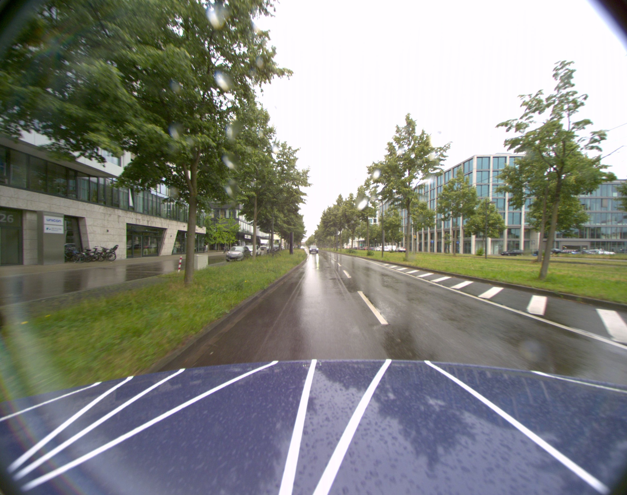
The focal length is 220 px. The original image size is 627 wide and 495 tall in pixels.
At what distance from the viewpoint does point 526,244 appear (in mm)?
57229

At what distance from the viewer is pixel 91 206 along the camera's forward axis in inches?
684

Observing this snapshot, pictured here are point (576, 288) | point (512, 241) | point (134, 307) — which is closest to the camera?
point (134, 307)

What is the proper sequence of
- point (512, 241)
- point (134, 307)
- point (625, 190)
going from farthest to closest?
point (512, 241) > point (625, 190) > point (134, 307)

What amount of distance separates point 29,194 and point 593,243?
9533 centimetres

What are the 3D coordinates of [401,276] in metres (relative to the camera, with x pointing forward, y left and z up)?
(10.77, -4.24, -1.29)

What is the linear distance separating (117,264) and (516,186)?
33292mm

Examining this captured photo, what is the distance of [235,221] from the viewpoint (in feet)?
181

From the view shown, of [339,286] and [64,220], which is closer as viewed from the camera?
[339,286]

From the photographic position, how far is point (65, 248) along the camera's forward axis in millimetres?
14821

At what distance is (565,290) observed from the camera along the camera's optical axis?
6270 mm

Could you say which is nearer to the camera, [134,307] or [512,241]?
[134,307]

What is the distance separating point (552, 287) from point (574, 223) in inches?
1242

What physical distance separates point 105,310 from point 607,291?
1286cm

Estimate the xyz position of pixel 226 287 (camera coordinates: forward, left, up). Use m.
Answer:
(7.27, 2.92, -1.23)

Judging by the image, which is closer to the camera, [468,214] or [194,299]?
[194,299]

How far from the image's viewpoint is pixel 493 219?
118 ft

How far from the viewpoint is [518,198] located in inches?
777

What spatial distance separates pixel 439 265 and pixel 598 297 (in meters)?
8.84

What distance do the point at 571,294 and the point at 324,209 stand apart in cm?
4331

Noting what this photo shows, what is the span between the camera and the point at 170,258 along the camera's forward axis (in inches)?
928

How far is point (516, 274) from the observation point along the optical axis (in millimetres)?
10051

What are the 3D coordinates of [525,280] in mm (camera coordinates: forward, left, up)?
(8294, -7936, -1144)
